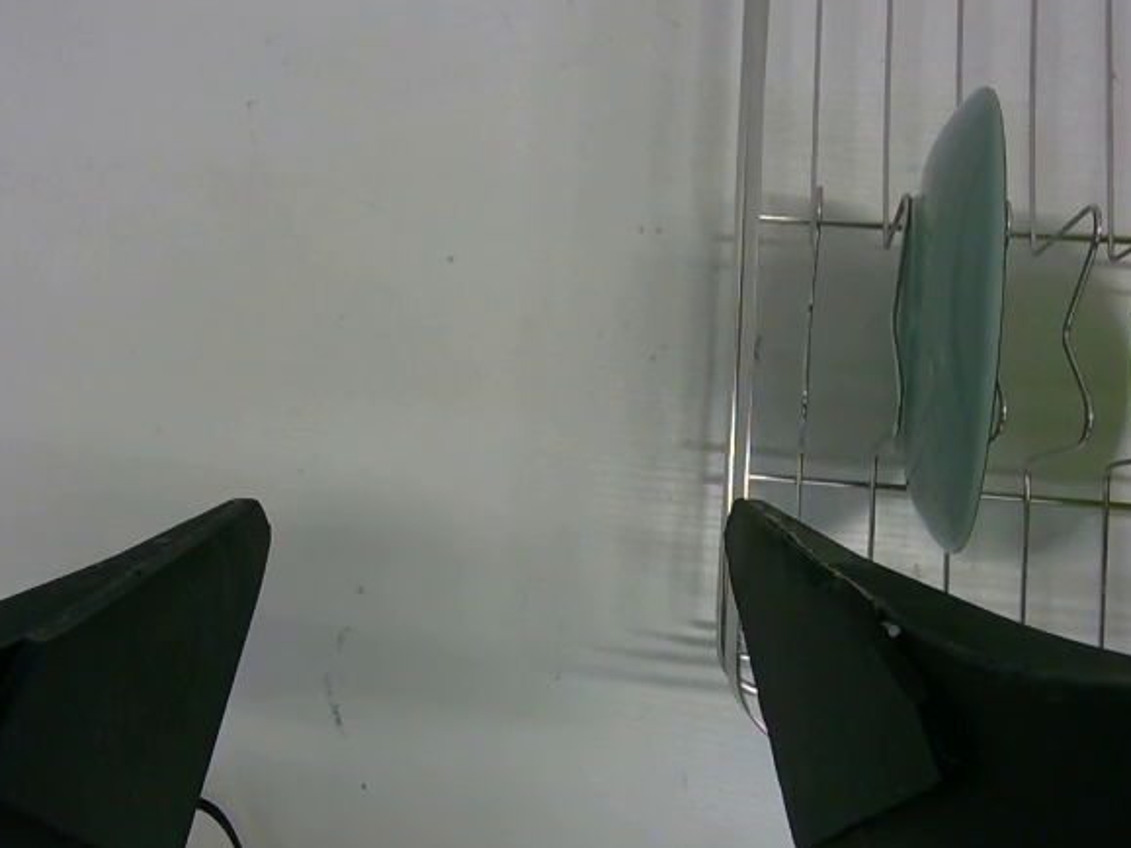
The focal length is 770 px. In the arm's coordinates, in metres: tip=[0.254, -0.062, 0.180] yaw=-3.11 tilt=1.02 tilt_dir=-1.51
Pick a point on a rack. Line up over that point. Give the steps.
Rack: at (1090, 231)
Where the gripper would land: (528, 528)
Gap right in the picture ≈ 0.245 m
Gap up in the picture ≈ 0.127 m
Picture right, in the arm's axes = (cos(yaw), sin(yaw)) = (cos(-3.11), sin(-3.11)) = (-1.000, -0.032)
Picture up, in the arm's axes = (-sin(yaw), cos(yaw)) = (0.032, -1.000)
Move = gap right × picture right + gap up × picture up = 0.245 × (-1.000, -0.032) + 0.127 × (0.032, -1.000) = (-0.241, -0.135) m
New position = tip + move = (0.254, -0.062) + (-0.241, -0.135) = (0.013, -0.197) m
Distance to move = √((-0.241)² + (-0.135)²) = 0.276 m
Lined up to begin with (within 0.02 m)? 0.276 ≥ 0.02, so no
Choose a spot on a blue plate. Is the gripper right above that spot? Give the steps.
Blue plate: at (952, 274)
Where the gripper would land: (528, 528)
Gap right in the picture ≈ 0.117 m
Gap up in the picture ≈ 0.064 m
Picture right, in the arm's axes = (cos(yaw), sin(yaw)) = (cos(-3.11), sin(-3.11)) = (-1.000, -0.032)
Picture up, in the arm's axes = (-sin(yaw), cos(yaw)) = (0.032, -1.000)
Move = gap right × picture right + gap up × picture up = 0.117 × (-1.000, -0.032) + 0.064 × (0.032, -1.000) = (-0.115, -0.068) m
New position = tip + move = (0.254, -0.062) + (-0.115, -0.068) = (0.139, -0.130) m
Distance to move = √((-0.115)² + (-0.068)²) = 0.134 m
Lined up (within 0.02 m)? 0.134 ≥ 0.02, so no
